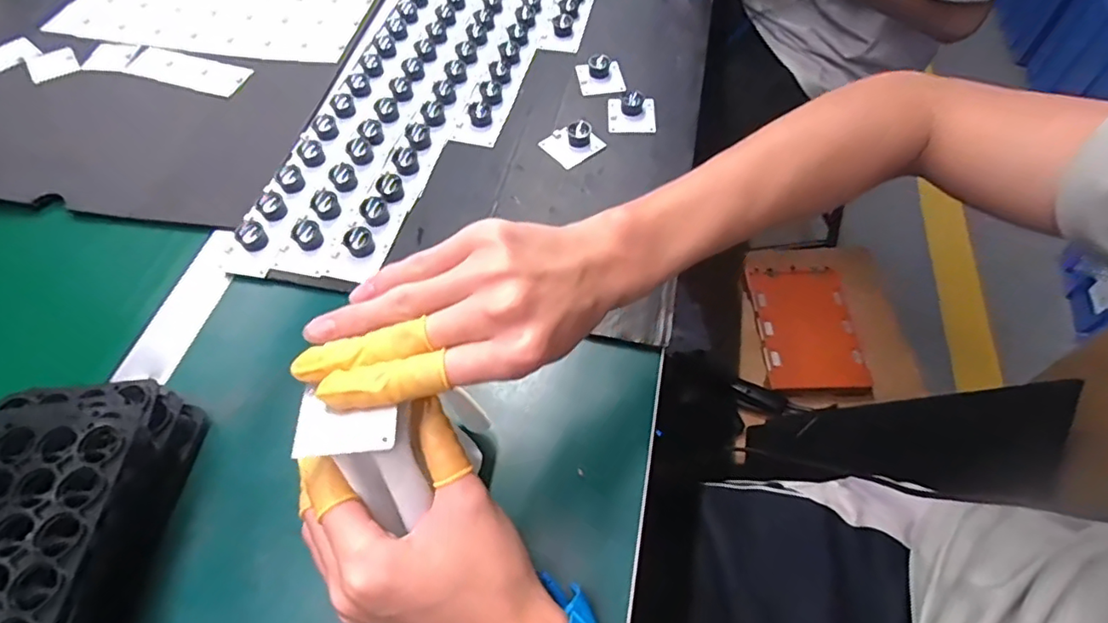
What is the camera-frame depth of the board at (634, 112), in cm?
53.9
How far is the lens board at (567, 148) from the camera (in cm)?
51.9
